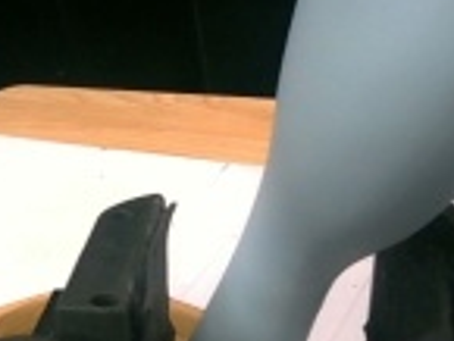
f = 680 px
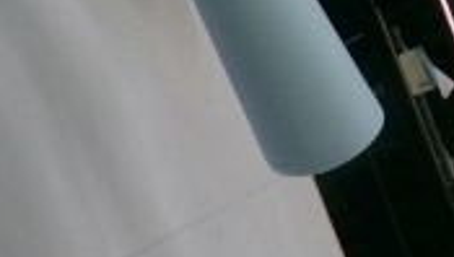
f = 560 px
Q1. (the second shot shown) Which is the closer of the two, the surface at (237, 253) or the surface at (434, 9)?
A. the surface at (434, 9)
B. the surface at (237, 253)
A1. B.

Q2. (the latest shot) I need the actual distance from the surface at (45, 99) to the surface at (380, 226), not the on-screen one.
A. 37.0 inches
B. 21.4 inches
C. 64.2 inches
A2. C.

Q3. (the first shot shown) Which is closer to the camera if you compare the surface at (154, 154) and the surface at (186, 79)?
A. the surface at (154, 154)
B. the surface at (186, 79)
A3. A.

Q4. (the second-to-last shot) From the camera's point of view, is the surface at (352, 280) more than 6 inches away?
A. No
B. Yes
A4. B.

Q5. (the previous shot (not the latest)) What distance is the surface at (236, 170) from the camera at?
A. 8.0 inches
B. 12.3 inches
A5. B.

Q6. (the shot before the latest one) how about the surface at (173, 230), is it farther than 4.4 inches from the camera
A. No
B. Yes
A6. B.

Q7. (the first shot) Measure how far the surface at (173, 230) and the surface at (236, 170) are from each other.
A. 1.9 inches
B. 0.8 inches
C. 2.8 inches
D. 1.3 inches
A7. A.

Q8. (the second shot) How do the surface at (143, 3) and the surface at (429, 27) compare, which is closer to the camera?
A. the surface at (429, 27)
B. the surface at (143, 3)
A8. B.

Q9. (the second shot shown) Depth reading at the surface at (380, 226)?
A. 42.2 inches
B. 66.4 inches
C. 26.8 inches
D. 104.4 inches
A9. B.

